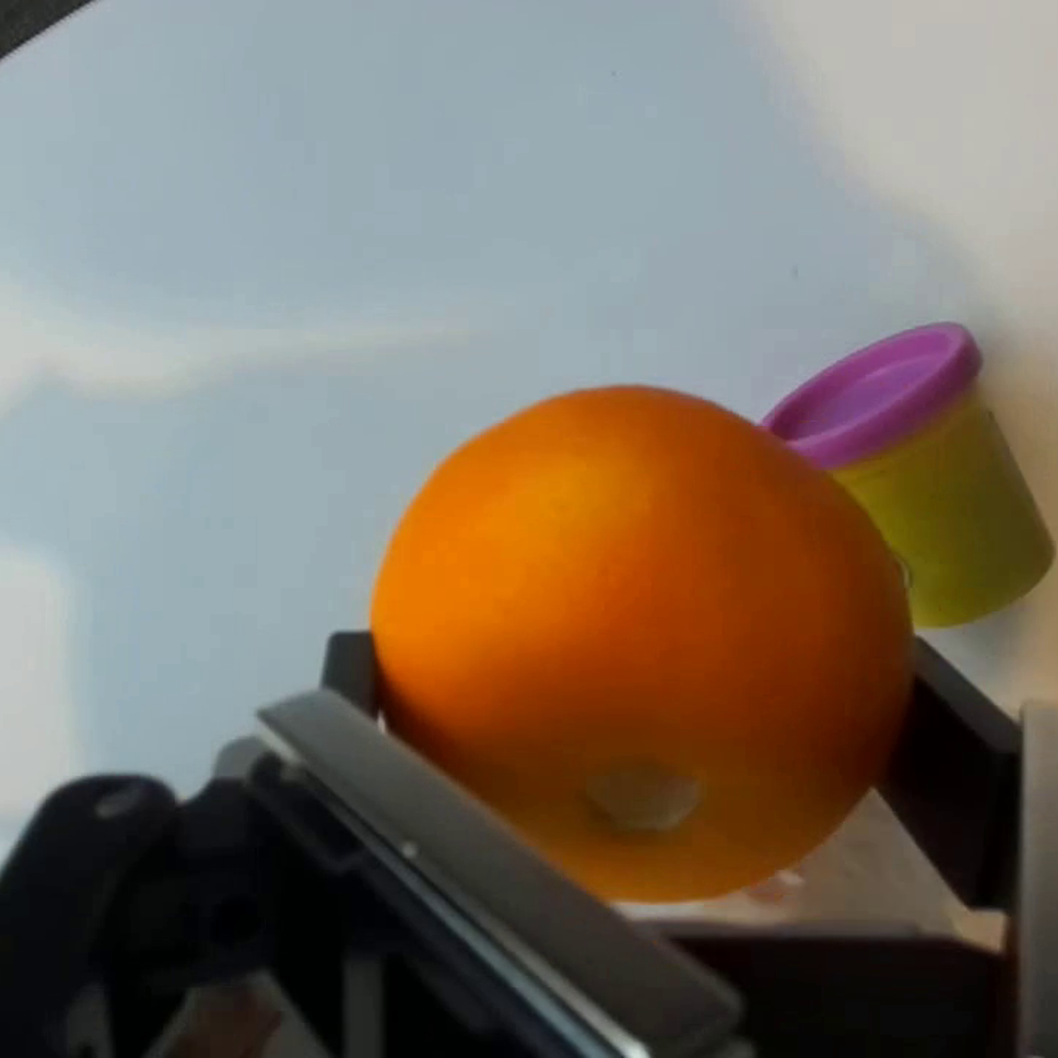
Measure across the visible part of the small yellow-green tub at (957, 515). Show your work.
Real span ≈ 6.7 cm
Edges: (848, 355), (1029, 591)
Apparent span = √((1029 - 848)² + (591 - 355)²) = 297 px
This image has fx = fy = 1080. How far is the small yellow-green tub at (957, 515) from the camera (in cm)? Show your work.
Depth = focal length · real span / apparent span = 1080 · 6.7 / 297 = 24.4 cm
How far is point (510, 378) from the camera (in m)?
0.273
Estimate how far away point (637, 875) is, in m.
0.142
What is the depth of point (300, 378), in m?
0.273
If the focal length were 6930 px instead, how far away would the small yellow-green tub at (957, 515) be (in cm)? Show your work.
Depth = focal length · real span / apparent span = 6930 · 6.7 / 297 = 156.3 cm
